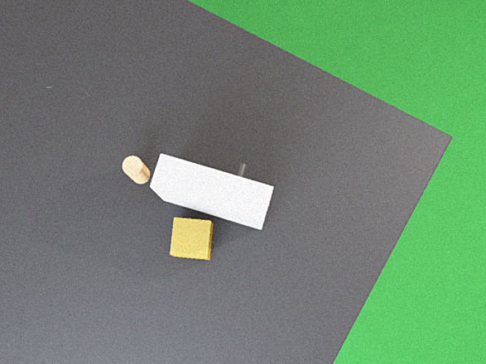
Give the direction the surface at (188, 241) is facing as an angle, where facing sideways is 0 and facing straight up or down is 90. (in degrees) 90
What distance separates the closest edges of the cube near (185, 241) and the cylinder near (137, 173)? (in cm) 9
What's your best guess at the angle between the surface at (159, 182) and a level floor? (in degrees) 0
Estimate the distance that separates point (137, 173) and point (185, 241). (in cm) 13
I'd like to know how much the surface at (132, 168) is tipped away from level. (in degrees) 0
